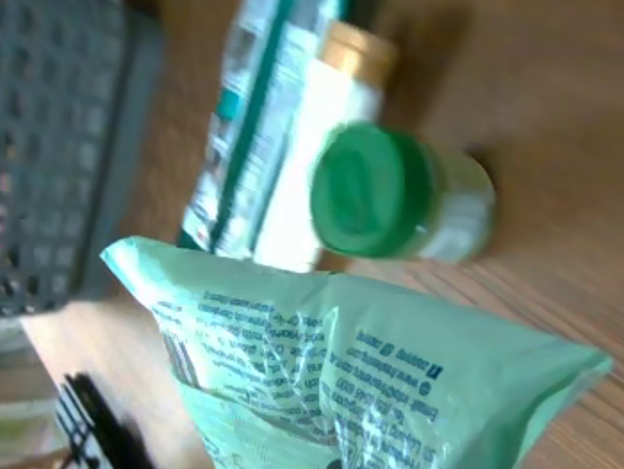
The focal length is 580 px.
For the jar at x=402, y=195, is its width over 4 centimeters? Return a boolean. true
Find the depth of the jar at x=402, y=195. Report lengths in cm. approximately 26.5 centimeters
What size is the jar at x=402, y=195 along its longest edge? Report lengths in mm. approximately 98 millimeters
